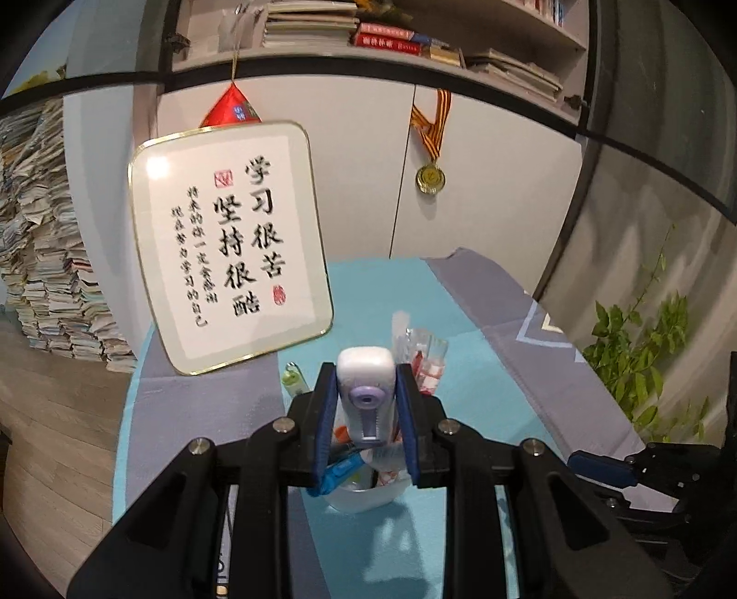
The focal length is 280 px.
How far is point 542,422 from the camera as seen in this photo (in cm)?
24.3

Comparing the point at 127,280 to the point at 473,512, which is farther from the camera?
the point at 127,280

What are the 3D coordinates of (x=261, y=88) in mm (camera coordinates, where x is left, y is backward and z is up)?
(195, -373, 383)

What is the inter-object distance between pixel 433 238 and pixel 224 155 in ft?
1.72

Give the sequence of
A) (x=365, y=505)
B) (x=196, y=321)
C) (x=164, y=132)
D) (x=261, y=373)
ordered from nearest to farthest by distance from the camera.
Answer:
1. (x=365, y=505)
2. (x=196, y=321)
3. (x=261, y=373)
4. (x=164, y=132)

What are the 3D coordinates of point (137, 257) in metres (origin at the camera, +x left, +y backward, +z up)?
(0.514, -0.460, 0.096)

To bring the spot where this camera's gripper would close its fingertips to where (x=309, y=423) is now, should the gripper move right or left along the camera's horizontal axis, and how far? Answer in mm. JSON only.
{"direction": "left", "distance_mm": 18}

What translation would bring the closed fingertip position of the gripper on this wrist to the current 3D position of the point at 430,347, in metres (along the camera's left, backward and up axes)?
(-0.034, -0.020, 0.009)

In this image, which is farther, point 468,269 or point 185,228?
point 468,269

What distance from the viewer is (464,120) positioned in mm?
479

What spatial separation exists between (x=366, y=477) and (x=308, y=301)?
0.21 meters

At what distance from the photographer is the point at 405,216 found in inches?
23.88

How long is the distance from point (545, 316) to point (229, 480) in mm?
459

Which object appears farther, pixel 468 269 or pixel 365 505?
pixel 468 269

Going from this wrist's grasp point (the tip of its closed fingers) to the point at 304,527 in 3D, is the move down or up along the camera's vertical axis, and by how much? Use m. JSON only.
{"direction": "down", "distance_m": 0.135}

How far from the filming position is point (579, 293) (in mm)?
732

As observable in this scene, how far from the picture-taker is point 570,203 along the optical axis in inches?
25.41

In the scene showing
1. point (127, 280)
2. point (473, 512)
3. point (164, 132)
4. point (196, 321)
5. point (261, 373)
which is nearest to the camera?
point (473, 512)

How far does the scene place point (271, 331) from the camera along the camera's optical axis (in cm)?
28.2

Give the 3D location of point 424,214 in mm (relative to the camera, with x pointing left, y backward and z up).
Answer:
(-124, -610, 196)

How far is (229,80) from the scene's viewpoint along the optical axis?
351 mm

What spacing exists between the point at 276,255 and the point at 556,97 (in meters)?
0.90

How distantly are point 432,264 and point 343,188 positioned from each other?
0.795 ft

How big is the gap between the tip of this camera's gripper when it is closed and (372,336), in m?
0.20

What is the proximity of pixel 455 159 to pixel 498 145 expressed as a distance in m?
0.12

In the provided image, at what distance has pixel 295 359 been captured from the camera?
28.6 centimetres

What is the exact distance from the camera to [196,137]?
0.20 meters
